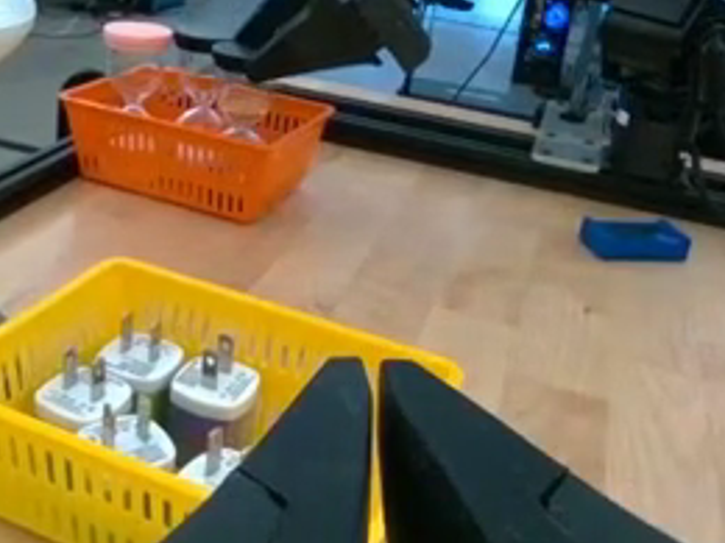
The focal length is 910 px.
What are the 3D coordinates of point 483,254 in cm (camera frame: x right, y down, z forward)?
(7.4, -1.1, 57.0)

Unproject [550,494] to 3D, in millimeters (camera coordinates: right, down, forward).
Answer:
(15, 17, 73)

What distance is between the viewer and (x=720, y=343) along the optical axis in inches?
20.00

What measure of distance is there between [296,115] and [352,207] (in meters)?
0.073

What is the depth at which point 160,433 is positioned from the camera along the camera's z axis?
304 millimetres

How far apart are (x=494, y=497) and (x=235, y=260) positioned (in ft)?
1.472

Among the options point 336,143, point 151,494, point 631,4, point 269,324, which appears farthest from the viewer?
point 336,143

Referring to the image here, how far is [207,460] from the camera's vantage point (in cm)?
29.3

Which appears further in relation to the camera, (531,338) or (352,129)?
(352,129)

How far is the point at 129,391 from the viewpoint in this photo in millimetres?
321

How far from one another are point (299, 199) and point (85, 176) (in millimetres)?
143

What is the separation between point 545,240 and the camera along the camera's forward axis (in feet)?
1.977

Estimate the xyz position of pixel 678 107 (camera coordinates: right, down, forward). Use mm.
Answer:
(230, -121, 676)

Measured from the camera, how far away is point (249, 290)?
1.588 ft

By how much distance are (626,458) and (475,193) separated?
30.0 centimetres

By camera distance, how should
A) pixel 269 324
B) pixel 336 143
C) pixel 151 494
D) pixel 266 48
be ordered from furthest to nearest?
1. pixel 336 143
2. pixel 266 48
3. pixel 269 324
4. pixel 151 494

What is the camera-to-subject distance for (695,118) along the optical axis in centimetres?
67.4

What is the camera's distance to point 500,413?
41.6 centimetres

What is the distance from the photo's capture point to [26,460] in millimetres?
280

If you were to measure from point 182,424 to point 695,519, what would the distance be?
20.5 centimetres

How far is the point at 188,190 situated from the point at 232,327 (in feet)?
0.735

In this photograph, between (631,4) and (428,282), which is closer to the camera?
(428,282)
